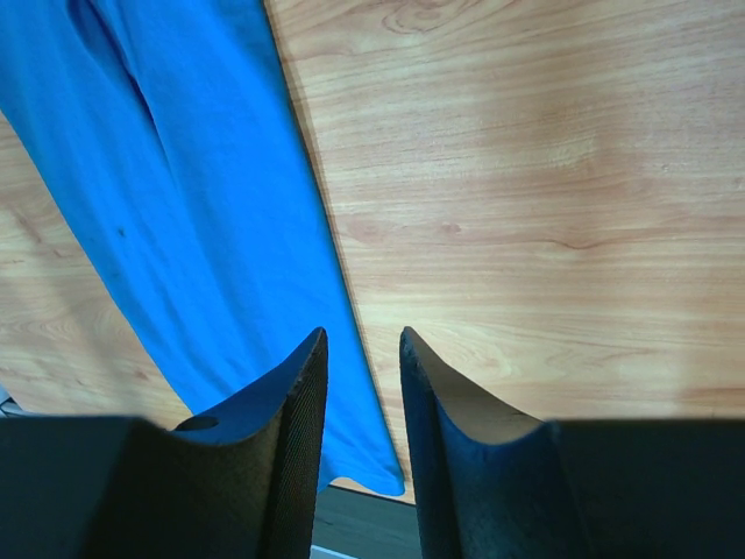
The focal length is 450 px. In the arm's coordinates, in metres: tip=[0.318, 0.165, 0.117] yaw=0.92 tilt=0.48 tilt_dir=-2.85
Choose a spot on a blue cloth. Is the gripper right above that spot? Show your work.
Blue cloth: pixel (148, 111)
Where the gripper would land: (444, 214)
Gap right in the picture ≈ -0.174 m
Gap up in the picture ≈ 0.037 m
Picture right, in the arm's axes = (cos(yaw), sin(yaw)) = (cos(0.92), sin(0.92)) = (0.606, 0.796)
Picture up, in the arm's axes = (-sin(yaw), cos(yaw)) = (-0.796, 0.606)
Move = gap right × picture right + gap up × picture up = -0.174 × (0.606, 0.796) + 0.037 × (-0.796, 0.606) = (-0.135, -0.116) m
Target = tip + move = (0.318, 0.165) + (-0.135, -0.116) = (0.183, 0.049) m
Length of the move = √((-0.135)² + (-0.116)²) = 0.178 m
Lined up (within 0.02 m)? 0.178 ≥ 0.02, so no
